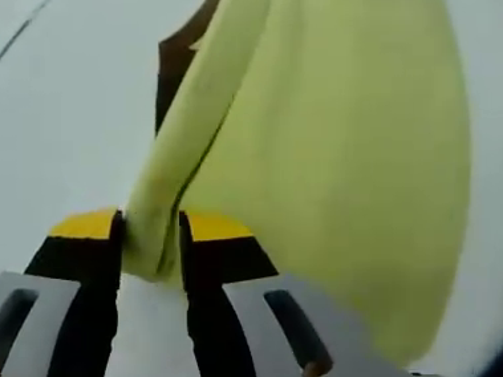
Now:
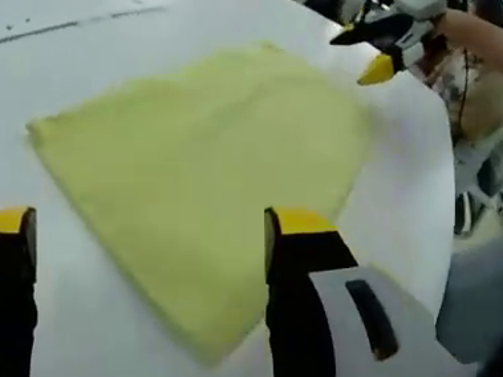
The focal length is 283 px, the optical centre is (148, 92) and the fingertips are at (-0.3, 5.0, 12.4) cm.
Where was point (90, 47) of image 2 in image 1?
[55, 36]
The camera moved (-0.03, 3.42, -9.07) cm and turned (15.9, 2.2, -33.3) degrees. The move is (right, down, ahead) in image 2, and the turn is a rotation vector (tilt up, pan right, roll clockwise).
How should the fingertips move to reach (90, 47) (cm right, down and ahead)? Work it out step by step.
Match in image 1: (55, 36)
Lens distortion: too large to triangulate
Estimated depth ≈ 34.0 cm
Right of the camera ≈ -7.1 cm
Down from the camera ≈ -5.5 cm
From the fingertips = (right, down, depth) − fingertips = (-7.1, -5.5, 34.0) − (-0.3, 5.0, 12.4) = (-6.8, -10.5, 21.6) cm
Between the fingers? no
